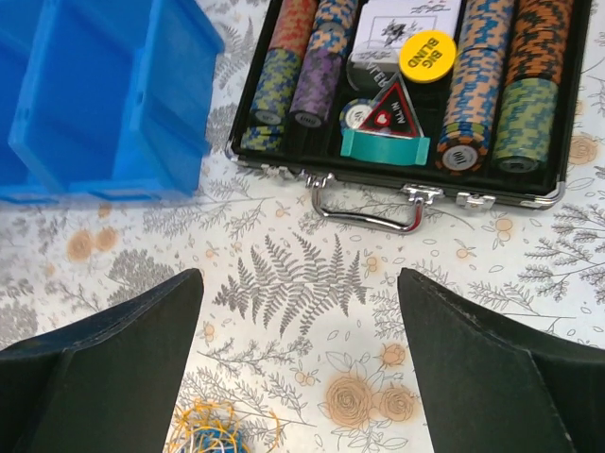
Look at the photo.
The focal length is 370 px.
From where the picture was taken, the spot at pixel column 122, row 165 is about 46.1 cm away.
The spot at pixel column 233, row 239 lies at roughly 39.3 cm from the camera.
The distance of the spot at pixel column 233, row 239 from the spot at pixel column 409, row 202 is about 18.3 cm.
The distance from the camera to the spot at pixel column 416, row 198 is 31.4 cm.
The camera sees the spot at pixel column 123, row 148 at a depth of 46.7 cm.
The vector from the spot at pixel column 122, row 165 to the spot at pixel column 123, row 148 has a length of 2.4 cm.
